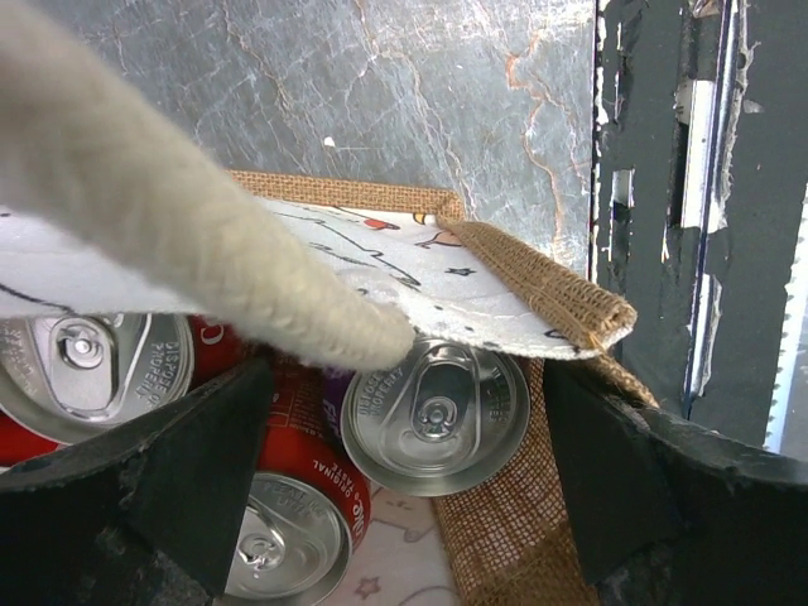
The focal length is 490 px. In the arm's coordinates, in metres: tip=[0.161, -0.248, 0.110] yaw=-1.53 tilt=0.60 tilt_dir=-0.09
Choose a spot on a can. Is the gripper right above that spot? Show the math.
Can: pixel (431, 426)
Spot straight below the gripper: (403, 365)
Offset right in the image ≈ 0.007 m
Offset up in the image ≈ -0.010 m
Image right, in the arm's axes = (cos(yaw), sin(yaw)) = (cos(-1.53), sin(-1.53)) = (0.041, -0.999)
Image up, in the arm's axes = (-sin(yaw), cos(yaw)) = (0.999, 0.041)
Move = offset right × image right + offset up × image up = 0.007 × (0.041, -0.999) + (-0.010) × (0.999, 0.041) = (-0.010, -0.007) m
Goal = tip + move = (0.161, -0.248) + (-0.010, -0.007) = (0.151, -0.255) m
Distance to move = √((-0.010)² + (-0.007)²) = 0.012 m
Lined up (within 0.02 m)? 0.012 < 0.02, so yes
